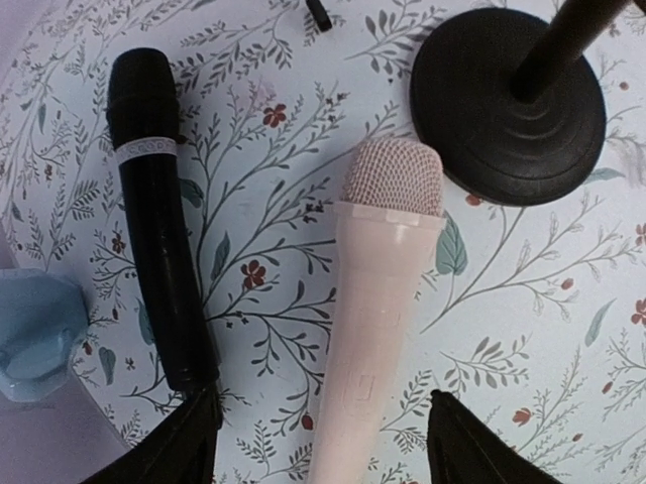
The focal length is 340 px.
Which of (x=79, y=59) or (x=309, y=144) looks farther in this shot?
(x=79, y=59)

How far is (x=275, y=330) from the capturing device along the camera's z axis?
7.39 inches

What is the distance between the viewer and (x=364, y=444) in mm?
153

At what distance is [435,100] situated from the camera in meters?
0.15

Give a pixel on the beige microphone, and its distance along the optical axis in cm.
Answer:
(379, 303), 13.9 cm

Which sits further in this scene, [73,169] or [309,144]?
[73,169]

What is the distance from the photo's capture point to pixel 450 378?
0.17 metres

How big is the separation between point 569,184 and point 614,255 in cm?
5.5

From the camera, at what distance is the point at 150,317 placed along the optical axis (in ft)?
0.57

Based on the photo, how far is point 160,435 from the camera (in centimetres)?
6.6

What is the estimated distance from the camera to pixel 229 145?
7.53 inches

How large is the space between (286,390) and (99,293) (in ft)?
0.51

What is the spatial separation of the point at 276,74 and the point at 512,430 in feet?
0.82

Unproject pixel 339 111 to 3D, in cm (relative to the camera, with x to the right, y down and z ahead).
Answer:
(1.1, -6.8, 17.7)

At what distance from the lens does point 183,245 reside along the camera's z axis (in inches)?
7.10

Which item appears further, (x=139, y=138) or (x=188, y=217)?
(x=188, y=217)

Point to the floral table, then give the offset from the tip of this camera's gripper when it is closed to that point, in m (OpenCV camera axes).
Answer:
[545,333], offset (0.122, 0.000, 0.061)

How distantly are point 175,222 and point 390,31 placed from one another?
0.16 metres

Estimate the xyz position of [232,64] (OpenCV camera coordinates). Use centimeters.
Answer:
(-5.4, -10.8, 19.0)
